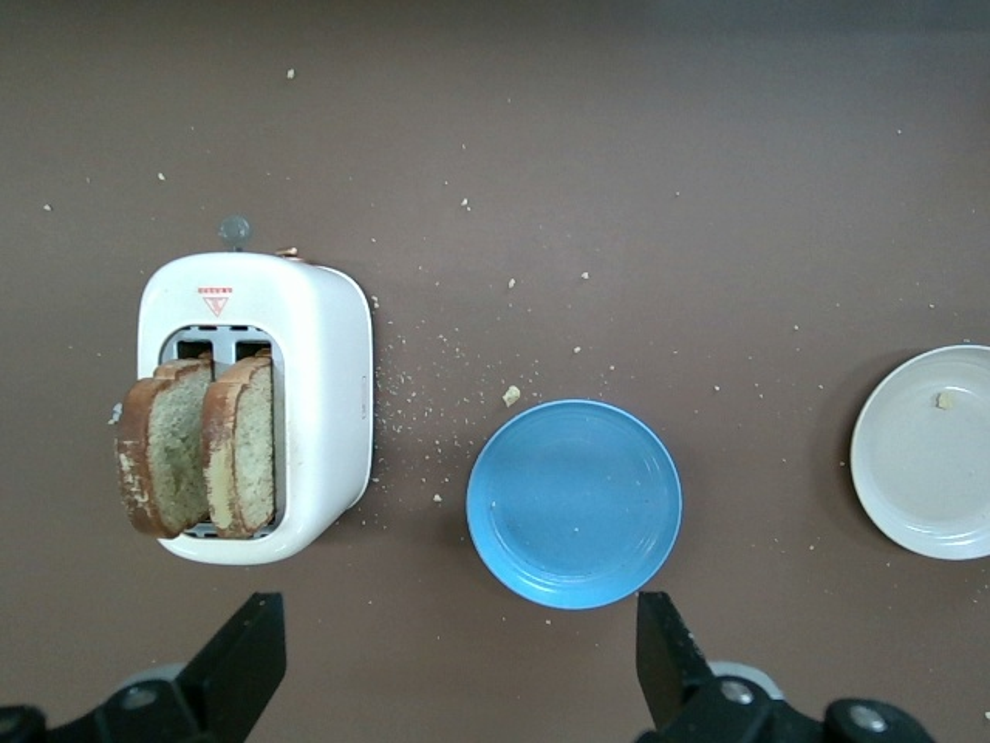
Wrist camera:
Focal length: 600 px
x, y, z in cm of the slice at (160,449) relative to the camera (x right, y down, z forward)?
-20.3, 4.3, 35.5
how far is the white toaster from the camera along each axis (x right, y down, z forward)? give three numbers in cm.
-18.1, -4.9, 40.5
